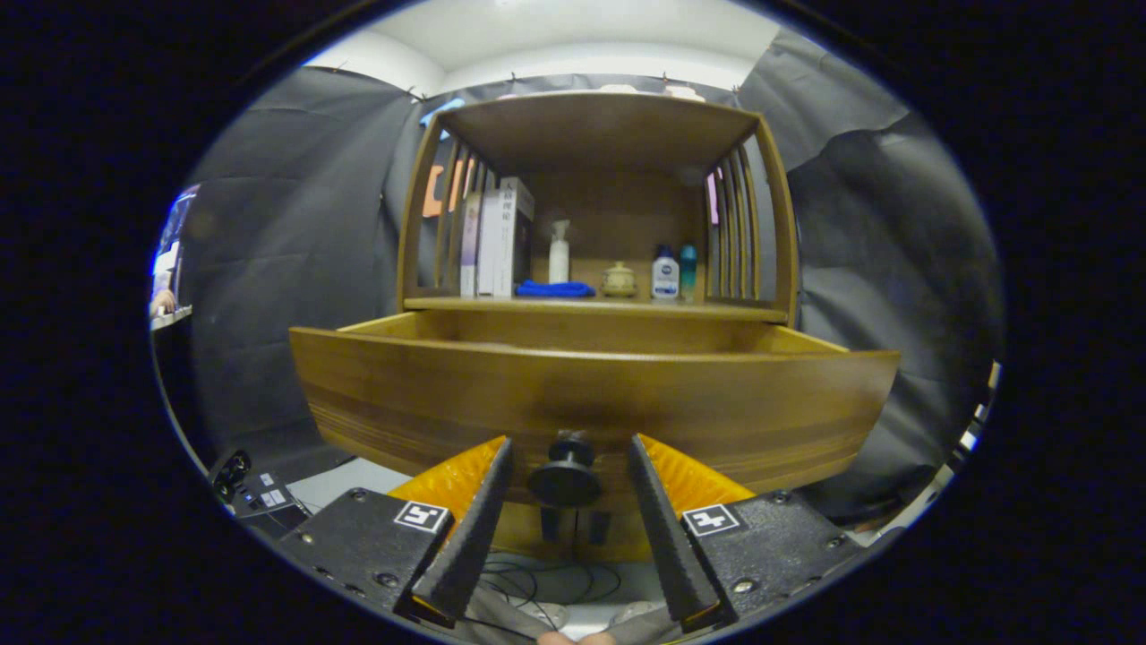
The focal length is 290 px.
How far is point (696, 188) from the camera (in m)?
0.612
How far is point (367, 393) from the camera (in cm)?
16.3
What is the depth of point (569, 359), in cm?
14.8
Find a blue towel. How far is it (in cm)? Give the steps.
Position in the image: (567, 289)
Edges: (518, 287), (594, 291)
Span in pixels = √((594 − 518)² + (291 − 287)²) = 76 px
Real span ≈ 14.6 cm
Depth = focal length × real span / span in pixels = 290 × 14.6 / 76 = 55.7 cm
